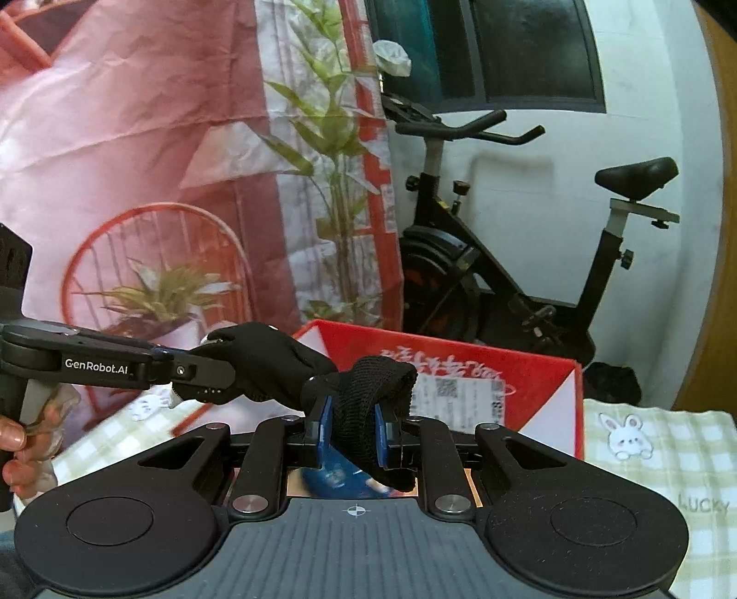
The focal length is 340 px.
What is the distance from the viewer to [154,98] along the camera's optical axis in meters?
0.464

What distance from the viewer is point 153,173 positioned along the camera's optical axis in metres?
0.517

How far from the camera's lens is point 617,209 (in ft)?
2.110

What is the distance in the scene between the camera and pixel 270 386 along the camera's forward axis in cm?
20.1

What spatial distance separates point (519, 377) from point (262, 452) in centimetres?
30.3

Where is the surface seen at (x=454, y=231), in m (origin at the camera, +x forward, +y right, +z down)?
(1.027, 0.320, -0.284)

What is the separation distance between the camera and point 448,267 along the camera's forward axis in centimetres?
106.1

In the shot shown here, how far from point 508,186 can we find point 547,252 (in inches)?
10.94

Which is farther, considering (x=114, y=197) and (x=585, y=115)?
(x=585, y=115)

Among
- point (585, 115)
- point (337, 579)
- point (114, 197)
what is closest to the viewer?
point (337, 579)

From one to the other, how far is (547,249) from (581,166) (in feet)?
1.090

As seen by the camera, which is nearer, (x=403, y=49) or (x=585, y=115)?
(x=585, y=115)

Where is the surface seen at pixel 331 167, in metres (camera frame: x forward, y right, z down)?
(0.815, -0.055, -0.394)

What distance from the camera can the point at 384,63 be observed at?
1.167 meters

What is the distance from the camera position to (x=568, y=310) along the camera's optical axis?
0.842 m

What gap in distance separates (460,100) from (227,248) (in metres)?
1.173

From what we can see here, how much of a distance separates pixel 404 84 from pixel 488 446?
5.461 feet

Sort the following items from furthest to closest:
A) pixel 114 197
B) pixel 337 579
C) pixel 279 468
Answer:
pixel 114 197 → pixel 279 468 → pixel 337 579

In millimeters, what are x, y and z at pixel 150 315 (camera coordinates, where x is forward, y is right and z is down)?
(586, -392, -13)

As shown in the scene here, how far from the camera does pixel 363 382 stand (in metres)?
0.138

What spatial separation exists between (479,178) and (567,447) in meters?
1.178

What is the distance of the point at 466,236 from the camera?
100.7 centimetres

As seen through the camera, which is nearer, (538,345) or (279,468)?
(279,468)
